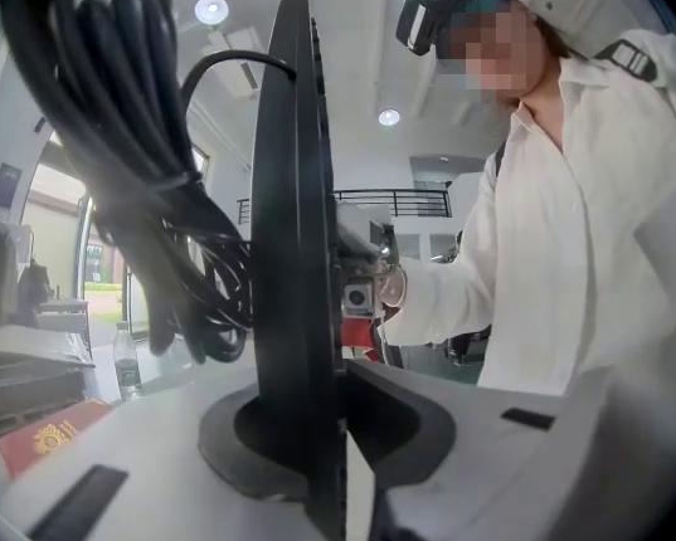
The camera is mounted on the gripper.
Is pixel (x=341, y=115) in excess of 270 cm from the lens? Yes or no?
Yes.
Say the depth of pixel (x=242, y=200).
514 cm.
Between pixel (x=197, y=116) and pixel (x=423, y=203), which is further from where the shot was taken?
Pixel (x=423, y=203).
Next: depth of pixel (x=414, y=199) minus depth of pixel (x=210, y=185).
138 cm.
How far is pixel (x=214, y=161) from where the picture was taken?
393 cm.
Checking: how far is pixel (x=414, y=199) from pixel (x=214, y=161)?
566 cm.
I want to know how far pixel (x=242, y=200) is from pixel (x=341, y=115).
405 cm.
